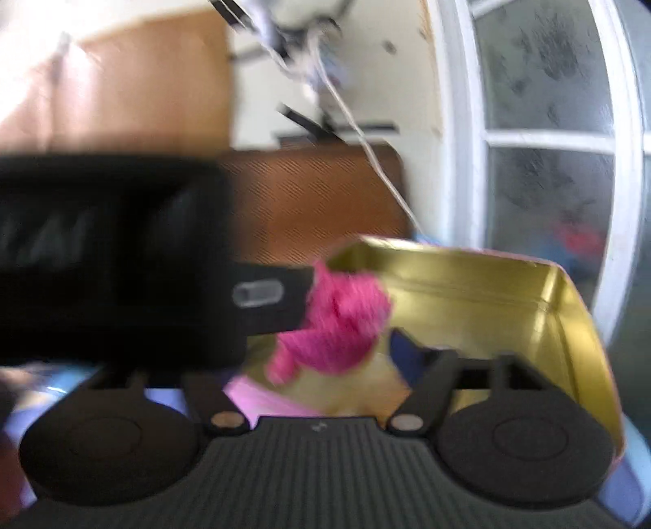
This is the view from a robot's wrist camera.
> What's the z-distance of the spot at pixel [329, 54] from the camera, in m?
Approximately 0.449 m.
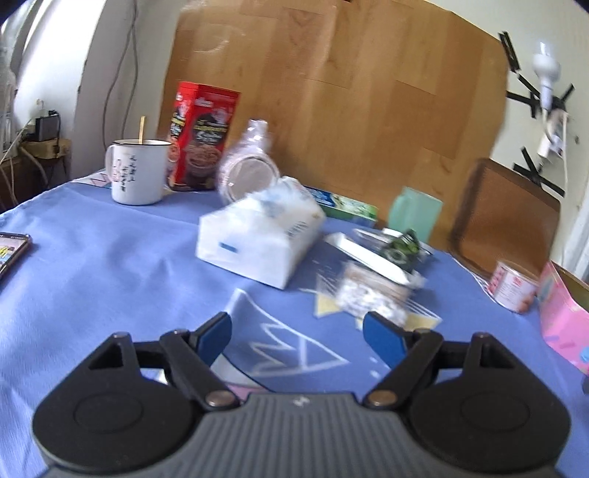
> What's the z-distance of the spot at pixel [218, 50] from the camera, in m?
Approximately 0.453 m.
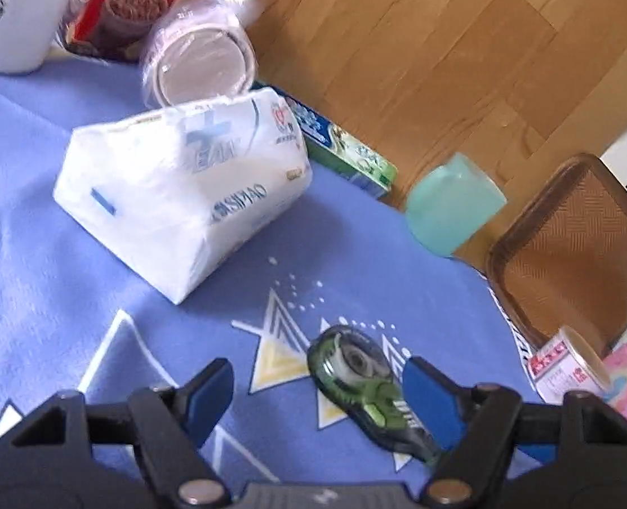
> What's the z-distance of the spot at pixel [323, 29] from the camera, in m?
Approximately 0.446 m.
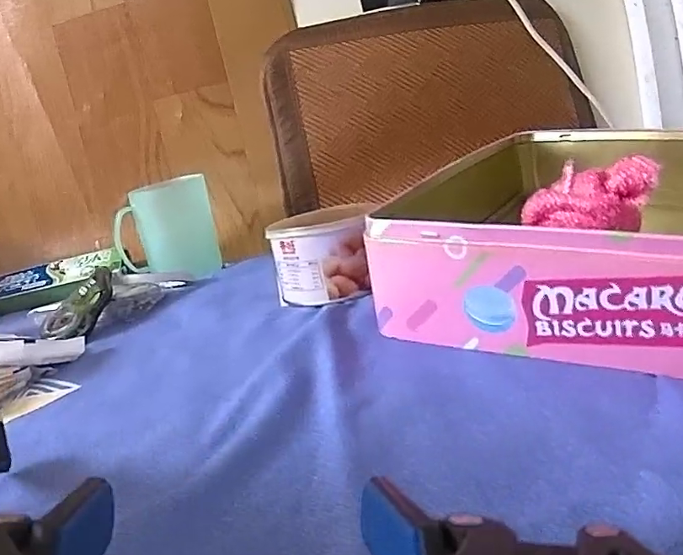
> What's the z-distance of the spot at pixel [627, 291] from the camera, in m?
Approximately 0.270 m.
